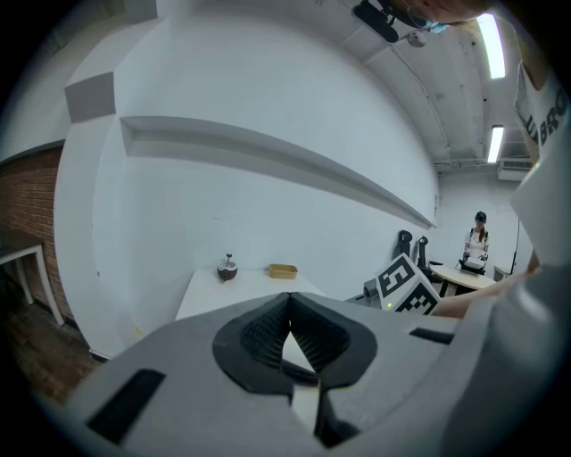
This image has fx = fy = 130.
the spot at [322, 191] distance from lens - 963 millimeters
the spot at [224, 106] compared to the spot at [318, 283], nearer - the spot at [224, 106]
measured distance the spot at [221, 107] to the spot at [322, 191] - 813 millimeters
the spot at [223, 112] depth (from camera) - 496 millimeters
